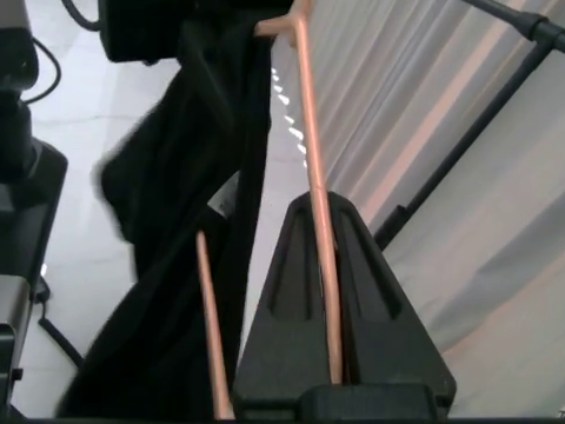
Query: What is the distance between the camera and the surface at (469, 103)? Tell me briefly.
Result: 1.50m from the camera.
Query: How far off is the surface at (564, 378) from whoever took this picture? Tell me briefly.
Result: That's 1.10m.
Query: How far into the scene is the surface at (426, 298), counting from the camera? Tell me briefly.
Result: Around 1.58m.
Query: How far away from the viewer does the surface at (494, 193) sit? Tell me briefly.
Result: 1.41m or so.
